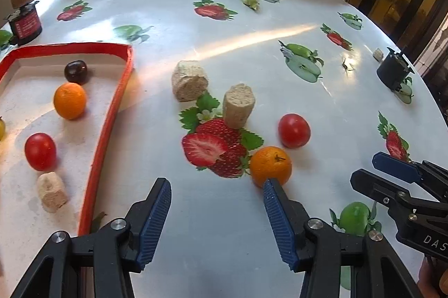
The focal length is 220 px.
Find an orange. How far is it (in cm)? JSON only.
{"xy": [271, 162], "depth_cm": 15.9}
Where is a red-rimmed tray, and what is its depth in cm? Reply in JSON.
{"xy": [38, 69], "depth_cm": 20.5}
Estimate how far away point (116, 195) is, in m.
0.150
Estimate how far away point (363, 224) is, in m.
0.164
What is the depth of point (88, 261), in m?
0.061
